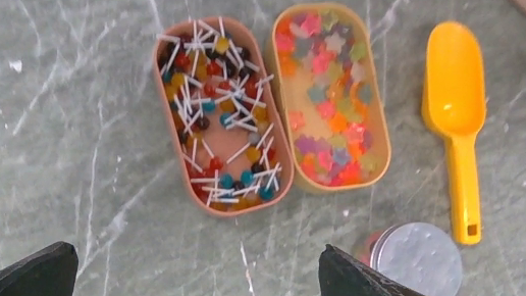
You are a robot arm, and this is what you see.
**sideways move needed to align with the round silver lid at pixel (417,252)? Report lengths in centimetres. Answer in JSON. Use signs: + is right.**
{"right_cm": 18.8}

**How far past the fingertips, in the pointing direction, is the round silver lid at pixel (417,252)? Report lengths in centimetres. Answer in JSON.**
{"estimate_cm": 13.4}

